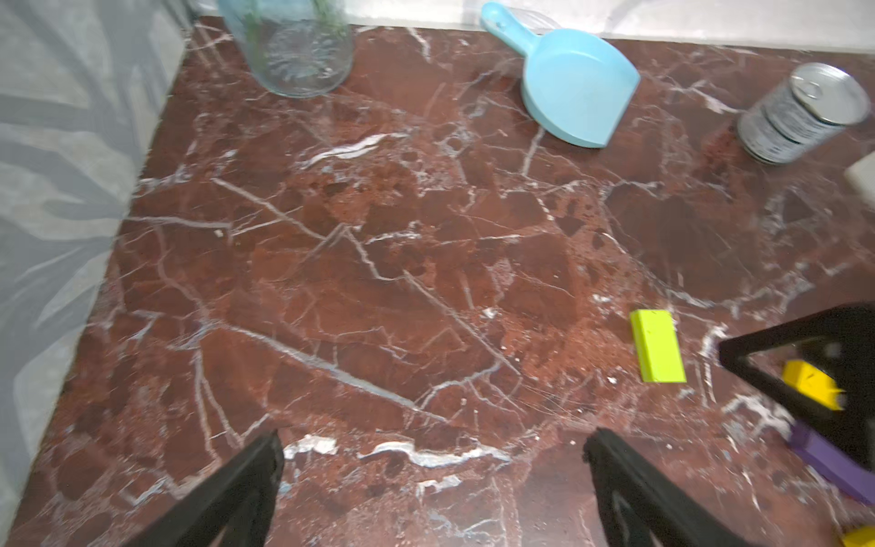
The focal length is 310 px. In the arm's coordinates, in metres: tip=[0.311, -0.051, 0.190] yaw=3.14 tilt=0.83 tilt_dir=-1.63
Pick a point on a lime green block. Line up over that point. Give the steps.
Lime green block: at (657, 346)
Going straight down, the gripper lands at: (424, 413)
Gap right in the image ≈ 0.210 m
Gap up in the image ≈ 0.050 m
Image right, in the arm's axes = (cos(yaw), sin(yaw)) = (cos(3.14), sin(3.14)) = (-1.000, 0.002)
Image up, in the arm's axes = (-sin(yaw), cos(yaw)) = (-0.002, -1.000)
Move = gap right × image right + gap up × image up = 0.210 × (-1.000, 0.002) + 0.050 × (-0.002, -1.000) = (-0.210, -0.050) m
Target = tip + move = (0.311, -0.051) + (-0.210, -0.050) = (0.101, -0.101) m
Length of the move = √((-0.210)² + (-0.050)²) = 0.216 m
Lined up to begin with (within 0.02 m)? 0.216 ≥ 0.02, so no
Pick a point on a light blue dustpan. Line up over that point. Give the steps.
Light blue dustpan: at (581, 78)
Going straight down, the gripper lands at: (424, 413)
Gap right in the image ≈ 0.197 m
Gap up in the image ≈ 0.363 m
Image right, in the arm's axes = (cos(yaw), sin(yaw)) = (cos(3.14), sin(3.14)) = (-1.000, 0.002)
Image up, in the arm's axes = (-sin(yaw), cos(yaw)) = (-0.002, -1.000)
Move = gap right × image right + gap up × image up = 0.197 × (-1.000, 0.002) + 0.363 × (-0.002, -1.000) = (-0.198, -0.363) m
Target = tip + move = (0.311, -0.051) + (-0.198, -0.363) = (0.113, -0.414) m
Length of the move = √((-0.198)² + (-0.363)²) = 0.413 m
Lined up to begin with (within 0.02 m)? 0.413 ≥ 0.02, so no
